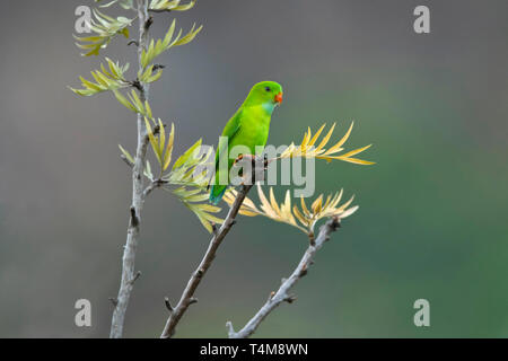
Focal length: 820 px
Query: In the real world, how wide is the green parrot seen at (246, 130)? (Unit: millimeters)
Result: 41 mm
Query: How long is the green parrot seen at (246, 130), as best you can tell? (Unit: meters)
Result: 0.133 m
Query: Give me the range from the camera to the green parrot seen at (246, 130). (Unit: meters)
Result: 0.806 m
